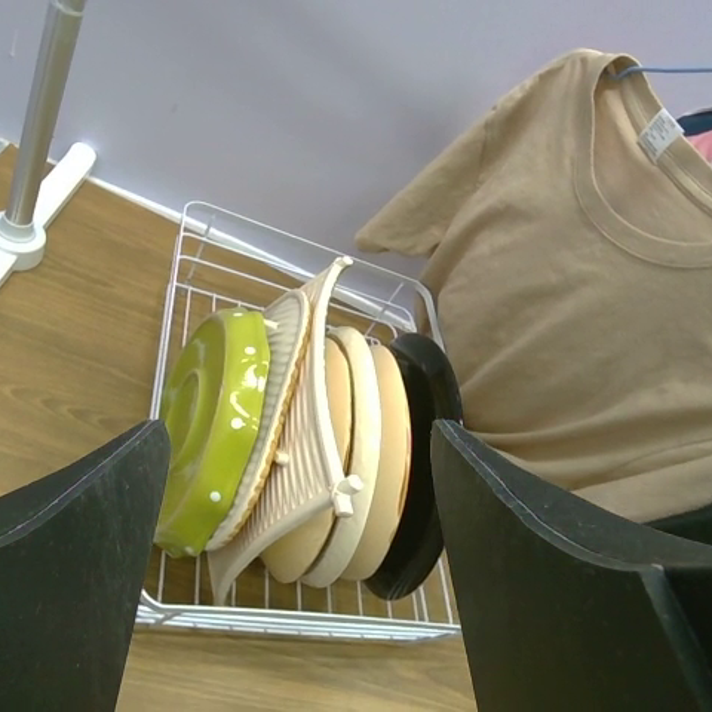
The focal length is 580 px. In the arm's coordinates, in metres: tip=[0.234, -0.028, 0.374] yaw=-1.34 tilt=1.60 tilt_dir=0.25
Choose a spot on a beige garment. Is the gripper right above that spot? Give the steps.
Beige garment: at (610, 285)
Where the gripper would land: (60, 709)
Offset right in the image: about 0.310 m
Offset up in the image: about 0.285 m
Image right, in the arm's axes = (cos(yaw), sin(yaw)) = (cos(-1.34), sin(-1.34)) = (0.229, -0.973)
Image up, in the arm's axes = (-sin(yaw), cos(yaw)) = (0.973, 0.229)
Move = offset right * image right + offset up * image up = 0.310 * (0.229, -0.973) + 0.285 * (0.973, 0.229) = (0.348, -0.236) m
New position = tip + move = (0.234, -0.028) + (0.348, -0.236) = (0.582, -0.264) m
Distance to move = sqrt(0.348^2 + (-0.236)^2) = 0.420 m
Lined up (within 0.02 m)? 0.420 >= 0.02, so no
